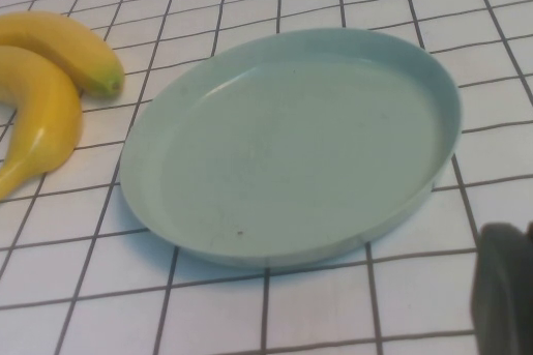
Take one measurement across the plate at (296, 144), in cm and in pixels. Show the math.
Physical span: about 18.0 cm
Edges: (125, 196), (459, 101)
Apparent span = sqrt((459 - 125)^2 + (196 - 101)^2) = 347 px
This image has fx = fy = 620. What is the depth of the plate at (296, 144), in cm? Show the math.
Distance from the camera = focal length * physical span / apparent span = 620 * 18.0 / 347 = 32.2 cm
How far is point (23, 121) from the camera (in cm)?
37.1
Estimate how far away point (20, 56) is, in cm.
41.9
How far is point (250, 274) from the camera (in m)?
0.285
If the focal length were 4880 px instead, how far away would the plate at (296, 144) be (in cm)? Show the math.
Distance from the camera = focal length * physical span / apparent span = 4880 * 18.0 / 347 = 253.1 cm
